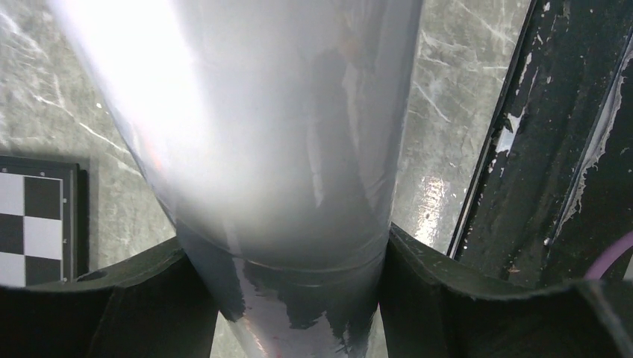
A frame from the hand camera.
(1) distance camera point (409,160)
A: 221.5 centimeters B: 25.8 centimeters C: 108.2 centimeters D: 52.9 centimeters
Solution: B
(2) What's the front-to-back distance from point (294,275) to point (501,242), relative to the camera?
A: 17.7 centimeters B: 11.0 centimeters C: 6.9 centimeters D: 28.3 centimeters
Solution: A
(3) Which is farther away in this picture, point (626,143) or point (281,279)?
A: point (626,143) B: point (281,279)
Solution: A
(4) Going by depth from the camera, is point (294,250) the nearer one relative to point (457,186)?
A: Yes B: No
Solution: A
